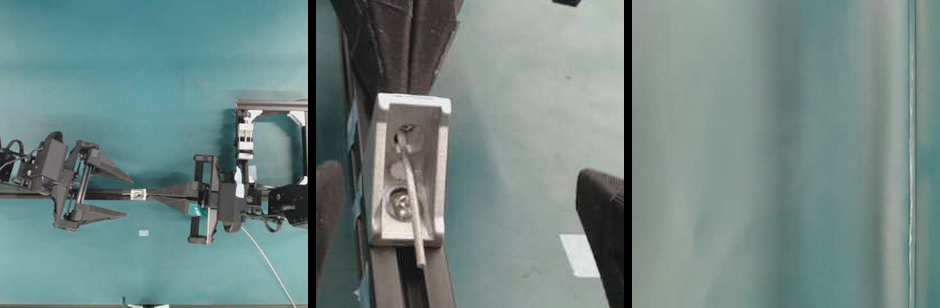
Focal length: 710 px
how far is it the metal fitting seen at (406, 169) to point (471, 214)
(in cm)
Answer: Approx. 6.2cm.
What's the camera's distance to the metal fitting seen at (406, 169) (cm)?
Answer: Approx. 18.7cm.
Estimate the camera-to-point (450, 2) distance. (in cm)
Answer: Approx. 18.8cm.
